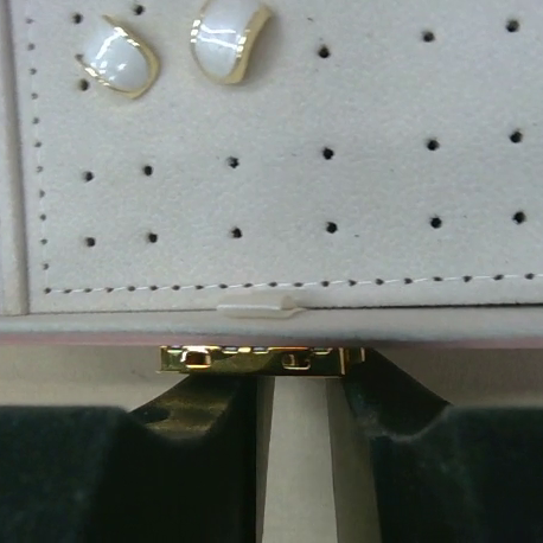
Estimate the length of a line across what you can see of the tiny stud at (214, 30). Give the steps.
Actual size: about 1.1 cm
Endpoints: (193, 21), (252, 47)
Apparent size = sqrt((252 - 193)^2 + (47 - 21)^2) = 64 px
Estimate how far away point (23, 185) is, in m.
0.093
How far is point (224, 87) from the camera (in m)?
0.084
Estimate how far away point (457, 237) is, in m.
0.077
